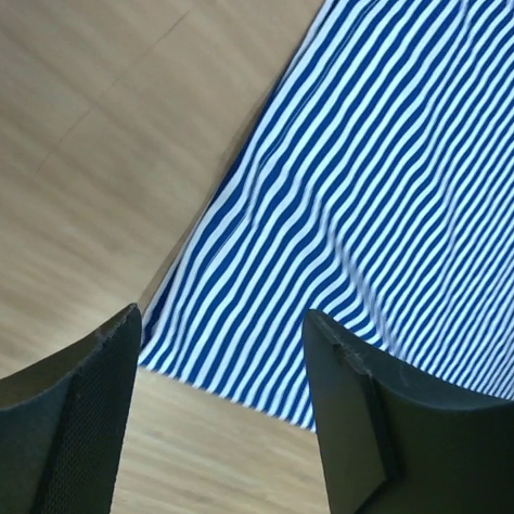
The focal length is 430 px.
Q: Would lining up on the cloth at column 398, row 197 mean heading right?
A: Yes
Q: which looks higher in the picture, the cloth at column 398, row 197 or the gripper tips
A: The cloth at column 398, row 197
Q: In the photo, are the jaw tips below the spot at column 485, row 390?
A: No
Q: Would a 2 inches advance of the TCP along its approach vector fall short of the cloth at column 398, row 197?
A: Yes
